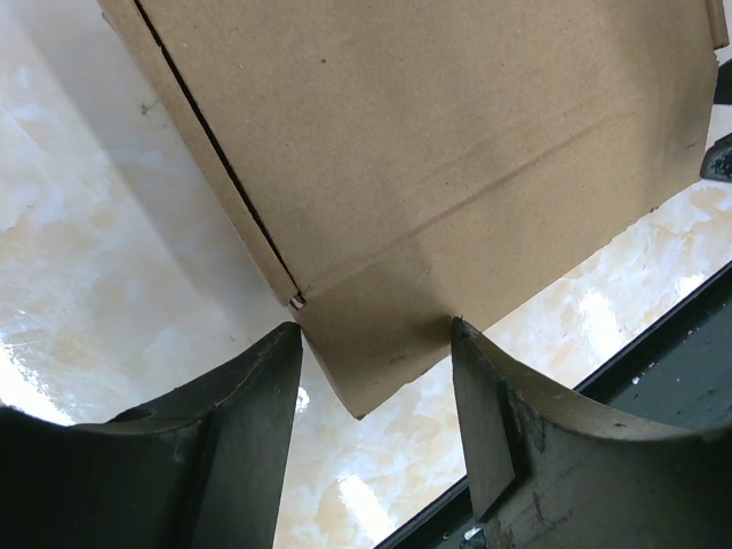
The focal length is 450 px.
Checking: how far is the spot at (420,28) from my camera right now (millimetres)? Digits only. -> 119
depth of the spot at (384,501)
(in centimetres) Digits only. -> 19.6
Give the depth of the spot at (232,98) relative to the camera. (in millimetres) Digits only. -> 105
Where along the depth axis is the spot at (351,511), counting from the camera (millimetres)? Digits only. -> 191
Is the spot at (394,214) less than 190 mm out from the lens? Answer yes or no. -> Yes.
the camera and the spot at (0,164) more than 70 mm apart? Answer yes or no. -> Yes.
